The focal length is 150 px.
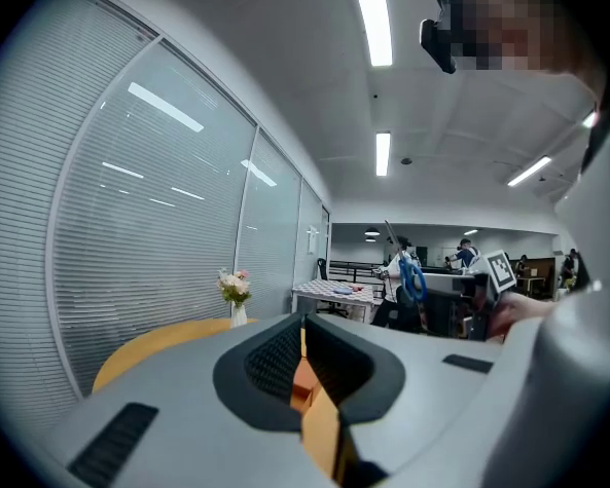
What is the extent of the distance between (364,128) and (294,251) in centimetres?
257.3

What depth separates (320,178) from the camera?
10.208 ft

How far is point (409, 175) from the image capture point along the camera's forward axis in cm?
352.6

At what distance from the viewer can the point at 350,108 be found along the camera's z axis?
1979 mm

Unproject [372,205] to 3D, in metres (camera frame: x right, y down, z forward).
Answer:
(1.804, -1.000, 3.885)

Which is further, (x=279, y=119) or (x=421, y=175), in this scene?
(x=421, y=175)

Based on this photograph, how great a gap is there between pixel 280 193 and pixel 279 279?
0.992m

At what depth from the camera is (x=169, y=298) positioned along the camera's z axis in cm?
65.8

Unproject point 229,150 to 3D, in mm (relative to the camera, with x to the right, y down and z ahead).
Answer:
(-560, -706, 982)

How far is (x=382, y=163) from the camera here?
2.390m

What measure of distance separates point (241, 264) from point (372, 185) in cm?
400.1

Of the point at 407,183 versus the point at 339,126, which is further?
the point at 407,183

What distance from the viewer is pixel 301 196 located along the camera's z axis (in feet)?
7.371

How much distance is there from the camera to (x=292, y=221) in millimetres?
2004

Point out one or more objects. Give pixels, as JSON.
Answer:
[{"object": "orange box", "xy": [302, 379]}]

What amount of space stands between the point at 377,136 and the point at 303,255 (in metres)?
2.041

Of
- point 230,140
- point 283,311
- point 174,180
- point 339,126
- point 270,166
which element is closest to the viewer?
point 174,180

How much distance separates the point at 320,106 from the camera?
2013 mm
